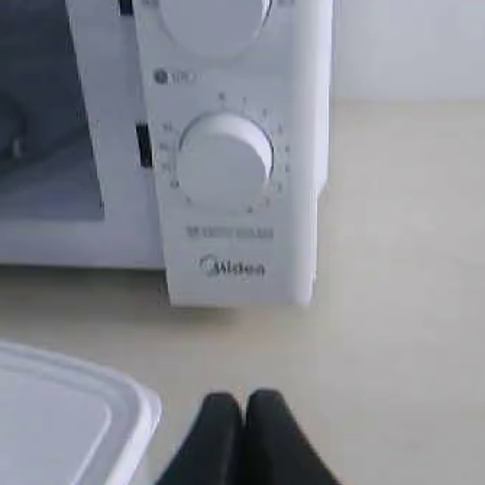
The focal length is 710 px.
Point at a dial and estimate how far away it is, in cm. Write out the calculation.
Position in the image: (223, 158)
Opposite edges: (208, 210), (240, 116)
Apparent size = sqrt((240 - 208)**2 + (210 - 116)**2) = 99 px
Actual size ~ 5.0 cm
Depth = focal length * actual size / apparent size = 710 * 5.0 / 99 = 35.9 cm
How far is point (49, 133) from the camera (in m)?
0.512
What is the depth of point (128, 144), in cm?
34.8
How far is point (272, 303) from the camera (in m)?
0.395
